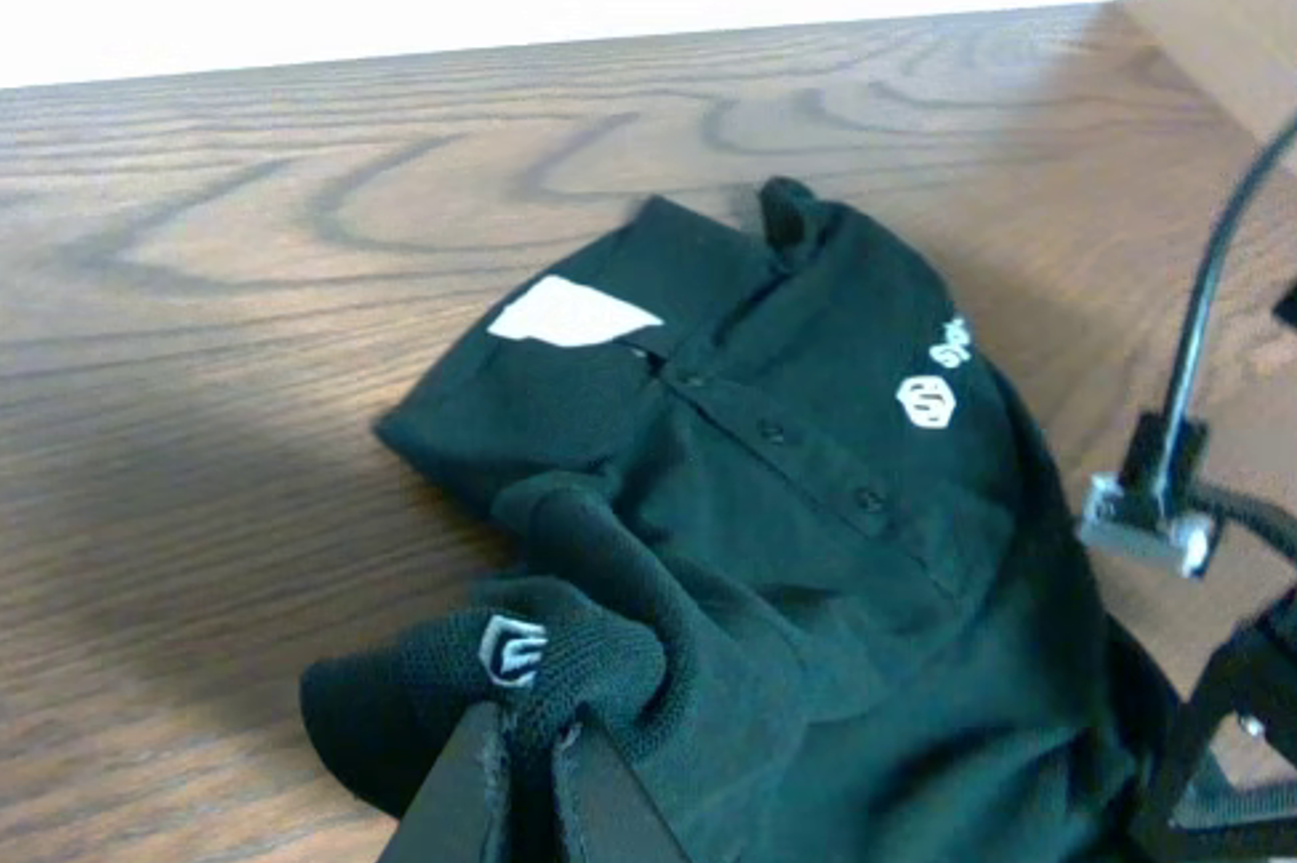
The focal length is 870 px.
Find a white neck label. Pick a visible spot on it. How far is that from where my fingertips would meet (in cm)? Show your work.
Where the fingertips would meet: pixel (526, 747), depth: about 9.5 cm
White neck label: pixel (576, 312), depth: about 38.7 cm
Forward = object depth - fingertip depth = 38.7 - 9.5 = 29.2 cm
Right of the fingertips: about 1.9 cm
Down from the fingertips: about -9.1 cm
Total distance = sqrt(forward^2 + right^2 + down^2) = sqrt(29.2^2 + 1.9^2 + (-9.1)^2) = 30.6 cm
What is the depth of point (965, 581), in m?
0.348
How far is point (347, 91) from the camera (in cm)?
43.0
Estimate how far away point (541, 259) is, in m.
0.412
